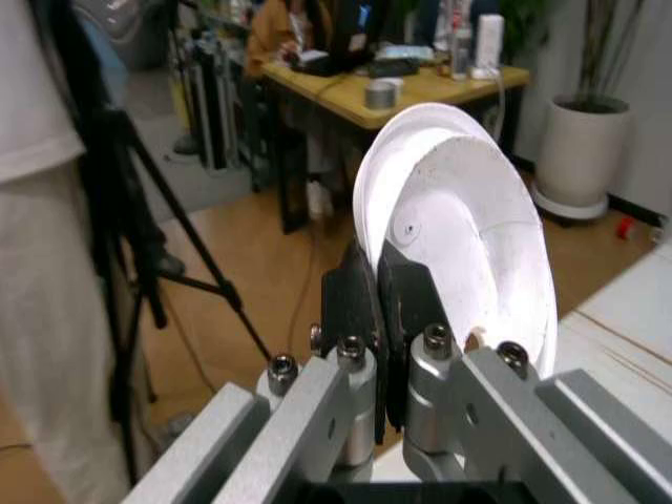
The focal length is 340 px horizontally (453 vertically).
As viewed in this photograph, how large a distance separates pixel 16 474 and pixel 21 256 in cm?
92.4

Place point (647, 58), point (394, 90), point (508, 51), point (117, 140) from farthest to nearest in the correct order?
point (508, 51) → point (647, 58) → point (394, 90) → point (117, 140)

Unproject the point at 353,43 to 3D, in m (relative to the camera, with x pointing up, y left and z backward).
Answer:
(0.636, -0.096, -1.398)

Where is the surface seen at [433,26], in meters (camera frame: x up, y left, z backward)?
(0.883, -0.545, -1.790)

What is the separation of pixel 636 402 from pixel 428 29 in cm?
182.5

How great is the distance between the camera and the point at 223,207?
7.458ft

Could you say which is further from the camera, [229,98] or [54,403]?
[229,98]

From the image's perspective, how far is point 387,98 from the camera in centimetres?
102.5

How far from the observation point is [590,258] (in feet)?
5.400

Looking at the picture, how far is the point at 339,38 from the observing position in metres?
1.341

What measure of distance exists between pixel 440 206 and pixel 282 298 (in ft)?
4.837

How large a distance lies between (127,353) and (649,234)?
2.312 metres

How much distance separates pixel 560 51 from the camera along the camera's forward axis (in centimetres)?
201.2

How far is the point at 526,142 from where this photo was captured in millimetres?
2304

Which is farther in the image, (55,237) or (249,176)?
(249,176)

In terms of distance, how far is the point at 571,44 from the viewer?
76.70 inches

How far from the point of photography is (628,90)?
5.777ft

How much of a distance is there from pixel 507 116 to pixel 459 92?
0.307 m

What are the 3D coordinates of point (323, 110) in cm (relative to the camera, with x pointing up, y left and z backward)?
(37.4, 2.2, -122.0)

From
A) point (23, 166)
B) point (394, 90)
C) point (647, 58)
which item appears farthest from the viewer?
point (647, 58)

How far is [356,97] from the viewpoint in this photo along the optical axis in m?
1.145

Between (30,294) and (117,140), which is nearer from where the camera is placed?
(30,294)

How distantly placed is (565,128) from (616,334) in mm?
1666
